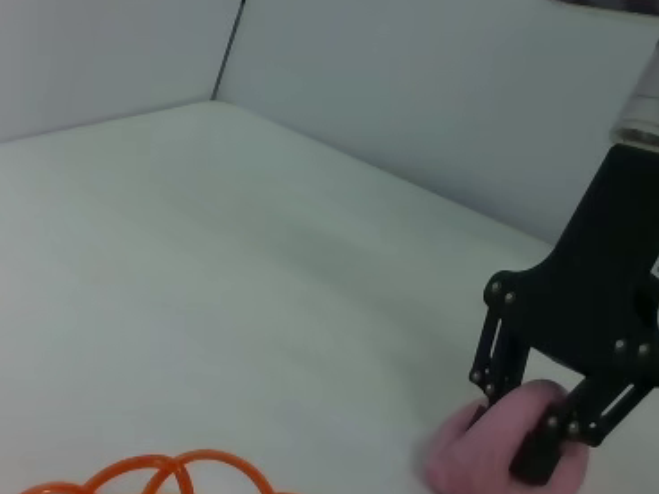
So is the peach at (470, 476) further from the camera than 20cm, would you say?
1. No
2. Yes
2. Yes
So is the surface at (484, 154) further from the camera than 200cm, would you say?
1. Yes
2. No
2. No
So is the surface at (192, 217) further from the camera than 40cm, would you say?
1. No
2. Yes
2. Yes
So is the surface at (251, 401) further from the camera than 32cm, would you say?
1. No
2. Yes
2. Yes
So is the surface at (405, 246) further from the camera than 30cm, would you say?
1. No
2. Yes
2. Yes
